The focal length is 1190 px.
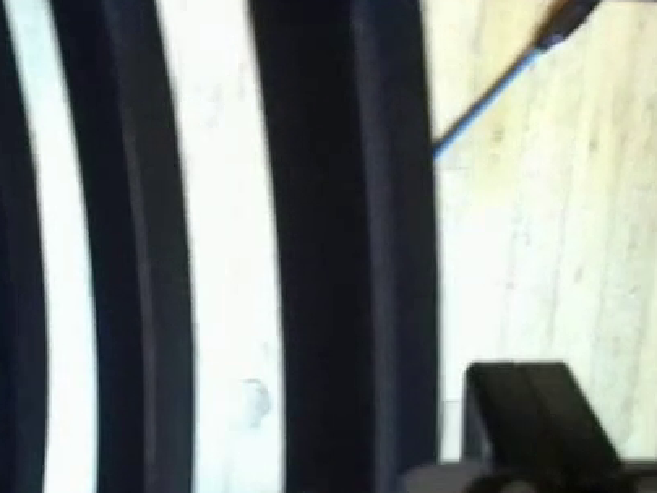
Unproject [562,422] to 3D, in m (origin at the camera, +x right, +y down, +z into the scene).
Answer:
(0.029, 0.022, 0.146)

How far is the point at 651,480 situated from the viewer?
12.8cm

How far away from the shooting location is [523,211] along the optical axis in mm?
1316

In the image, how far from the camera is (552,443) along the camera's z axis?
14.0cm

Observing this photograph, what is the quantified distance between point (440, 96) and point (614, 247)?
0.973ft

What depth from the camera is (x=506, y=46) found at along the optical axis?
4.094ft

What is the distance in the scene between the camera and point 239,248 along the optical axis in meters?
1.20

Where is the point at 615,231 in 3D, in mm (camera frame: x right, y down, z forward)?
(328, -17, 1368)

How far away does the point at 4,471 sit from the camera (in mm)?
558

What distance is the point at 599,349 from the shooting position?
4.607 feet

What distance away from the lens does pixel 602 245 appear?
53.78 inches

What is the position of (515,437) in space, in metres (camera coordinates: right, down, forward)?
(0.022, 0.023, 0.142)

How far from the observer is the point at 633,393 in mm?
1440
